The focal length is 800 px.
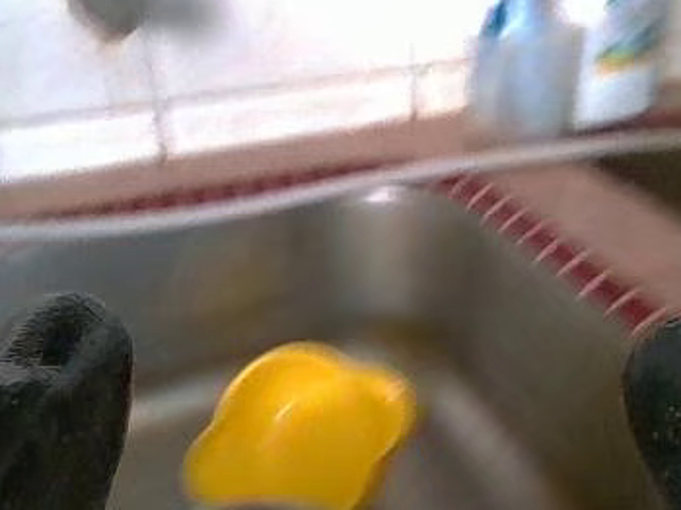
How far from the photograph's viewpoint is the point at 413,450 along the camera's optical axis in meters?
0.484

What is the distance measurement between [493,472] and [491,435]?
2.5 cm

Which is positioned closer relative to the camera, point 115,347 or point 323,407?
point 115,347

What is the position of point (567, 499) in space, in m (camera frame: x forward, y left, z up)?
(0.413, -0.122, -0.131)

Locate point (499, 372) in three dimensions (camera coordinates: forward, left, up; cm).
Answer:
(47.0, -9.5, -7.2)

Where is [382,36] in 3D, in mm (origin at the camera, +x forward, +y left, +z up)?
(576, -30, 157)

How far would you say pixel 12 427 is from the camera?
68 millimetres

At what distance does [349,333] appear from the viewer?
0.543 m

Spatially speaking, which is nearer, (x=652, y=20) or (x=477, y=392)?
(x=477, y=392)

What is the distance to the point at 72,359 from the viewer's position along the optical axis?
8.4cm

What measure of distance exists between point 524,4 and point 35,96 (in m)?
0.313

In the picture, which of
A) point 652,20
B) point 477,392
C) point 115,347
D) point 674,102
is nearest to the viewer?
point 115,347

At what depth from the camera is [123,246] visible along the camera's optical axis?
474 mm

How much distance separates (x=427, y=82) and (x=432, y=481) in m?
0.301

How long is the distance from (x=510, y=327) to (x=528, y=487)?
91mm

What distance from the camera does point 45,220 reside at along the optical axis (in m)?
0.468

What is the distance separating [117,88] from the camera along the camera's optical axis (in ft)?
1.722

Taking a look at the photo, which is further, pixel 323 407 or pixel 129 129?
pixel 129 129

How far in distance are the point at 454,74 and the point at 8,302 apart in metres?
0.359

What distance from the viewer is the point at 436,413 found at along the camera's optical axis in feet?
1.643

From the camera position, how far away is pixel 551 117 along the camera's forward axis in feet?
1.713

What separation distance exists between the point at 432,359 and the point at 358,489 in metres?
0.130

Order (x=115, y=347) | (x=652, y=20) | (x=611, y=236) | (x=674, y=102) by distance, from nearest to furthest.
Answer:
(x=115, y=347), (x=611, y=236), (x=652, y=20), (x=674, y=102)
